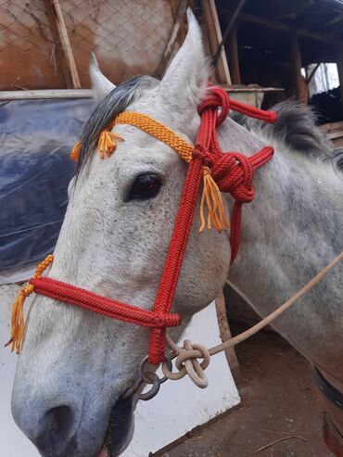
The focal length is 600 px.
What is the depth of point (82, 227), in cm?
90.3
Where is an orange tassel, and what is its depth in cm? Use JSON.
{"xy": [20, 309], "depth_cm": 95.6}
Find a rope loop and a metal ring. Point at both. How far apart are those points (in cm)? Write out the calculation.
Rope loop: at (189, 363), depth ≈ 92.0 cm
Metal ring: at (145, 372), depth ≈ 92.3 cm
Offset across the image ≈ 6.9 cm
Depth offset = 92.3 - 92.0 = 0.3 cm
Straight-line distance = sqrt(offset across the image^2 + depth offset^2) = sqrt(6.9^2 + 0.3^2) = 6.9 cm
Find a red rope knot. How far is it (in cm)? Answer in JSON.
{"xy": [235, 175], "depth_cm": 95.1}
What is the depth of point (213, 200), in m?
0.93
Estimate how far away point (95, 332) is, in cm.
89.1
